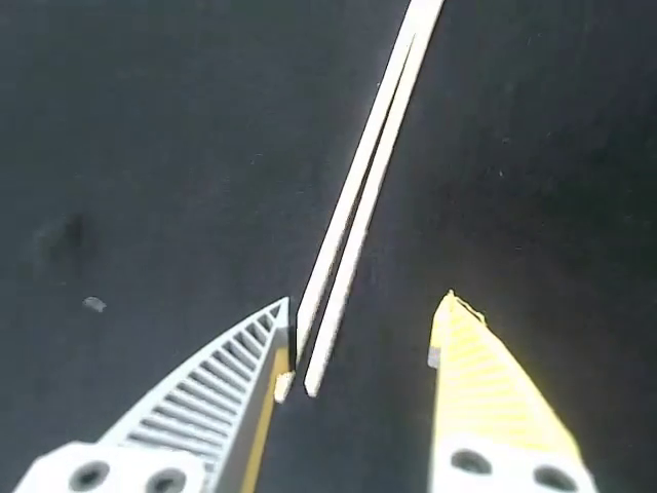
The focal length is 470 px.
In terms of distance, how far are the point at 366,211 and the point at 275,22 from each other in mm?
85

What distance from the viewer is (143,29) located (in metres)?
0.202

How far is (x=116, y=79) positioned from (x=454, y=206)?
15.5 cm

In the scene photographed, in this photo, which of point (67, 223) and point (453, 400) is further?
point (67, 223)

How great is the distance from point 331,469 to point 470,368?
12.9 centimetres

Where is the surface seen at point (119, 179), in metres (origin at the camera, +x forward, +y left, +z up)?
(0.212, 0.089, 0.028)

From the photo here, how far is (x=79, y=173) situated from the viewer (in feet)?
0.708

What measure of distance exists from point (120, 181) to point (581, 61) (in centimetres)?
19.2

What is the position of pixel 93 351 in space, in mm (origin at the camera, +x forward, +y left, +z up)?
(225, 107, -53)

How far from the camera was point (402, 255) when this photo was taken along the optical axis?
0.617 ft

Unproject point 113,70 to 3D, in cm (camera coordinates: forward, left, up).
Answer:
(20.7, 9.0, 7.5)

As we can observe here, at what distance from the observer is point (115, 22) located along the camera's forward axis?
0.204 m

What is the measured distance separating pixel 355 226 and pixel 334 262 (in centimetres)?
1.8

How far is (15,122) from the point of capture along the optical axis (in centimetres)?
22.0

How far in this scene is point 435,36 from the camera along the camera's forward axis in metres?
0.177

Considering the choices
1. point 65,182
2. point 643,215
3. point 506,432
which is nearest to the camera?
point 506,432

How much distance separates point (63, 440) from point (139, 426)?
0.629 ft

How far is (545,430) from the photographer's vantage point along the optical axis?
8.2 centimetres

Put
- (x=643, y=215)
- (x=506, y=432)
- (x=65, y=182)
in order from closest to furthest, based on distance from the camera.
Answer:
1. (x=506, y=432)
2. (x=643, y=215)
3. (x=65, y=182)

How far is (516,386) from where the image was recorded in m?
0.094

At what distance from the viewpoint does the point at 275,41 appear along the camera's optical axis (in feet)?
0.623

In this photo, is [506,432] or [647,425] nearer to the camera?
[506,432]

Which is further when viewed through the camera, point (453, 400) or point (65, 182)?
point (65, 182)
